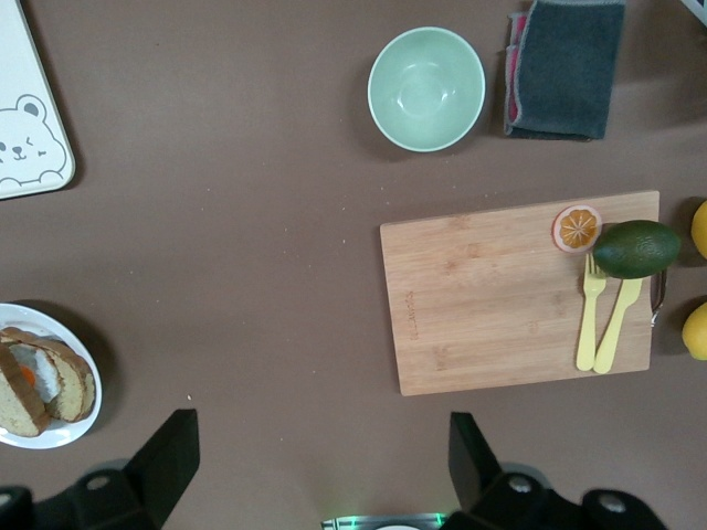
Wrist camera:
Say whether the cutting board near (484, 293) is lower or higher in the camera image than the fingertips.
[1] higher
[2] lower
[1] higher
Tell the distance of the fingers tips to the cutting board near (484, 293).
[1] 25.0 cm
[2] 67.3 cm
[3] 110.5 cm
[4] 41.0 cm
[4] 41.0 cm
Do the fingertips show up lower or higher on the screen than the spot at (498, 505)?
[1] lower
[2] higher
[2] higher
